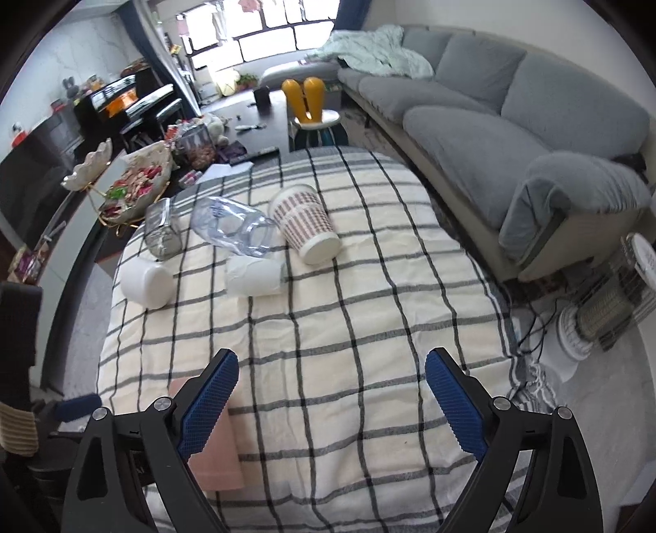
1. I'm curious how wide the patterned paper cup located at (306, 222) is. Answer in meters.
0.057 m
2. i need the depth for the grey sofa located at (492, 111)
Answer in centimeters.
93.2 cm
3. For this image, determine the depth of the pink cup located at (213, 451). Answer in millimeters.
185 mm
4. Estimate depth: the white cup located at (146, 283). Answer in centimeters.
27.0 cm
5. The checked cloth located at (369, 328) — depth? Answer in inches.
10.6 in
